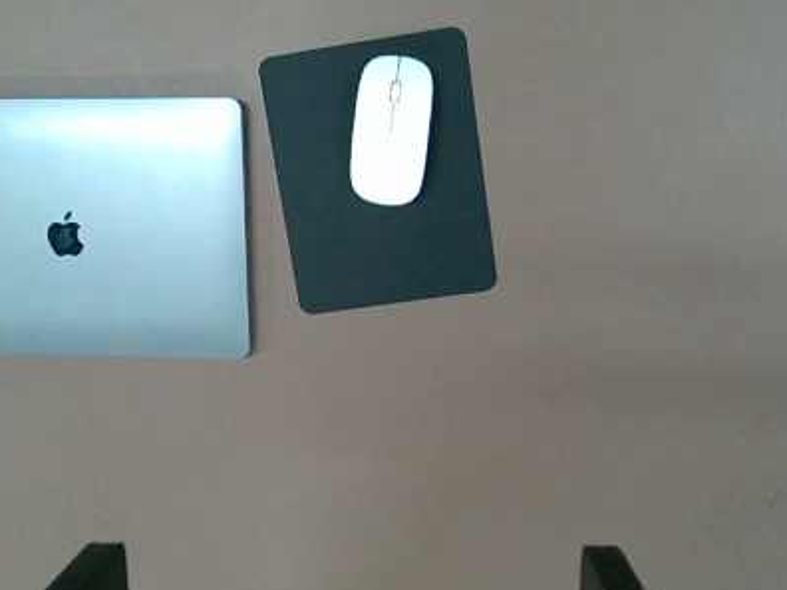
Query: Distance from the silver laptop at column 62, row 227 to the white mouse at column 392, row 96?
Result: Approx. 0.292 metres.
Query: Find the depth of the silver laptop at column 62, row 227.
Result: Approx. 0.631 metres.
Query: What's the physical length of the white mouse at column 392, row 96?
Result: Approx. 0.113 metres.
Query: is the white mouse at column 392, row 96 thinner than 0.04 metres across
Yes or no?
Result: No.
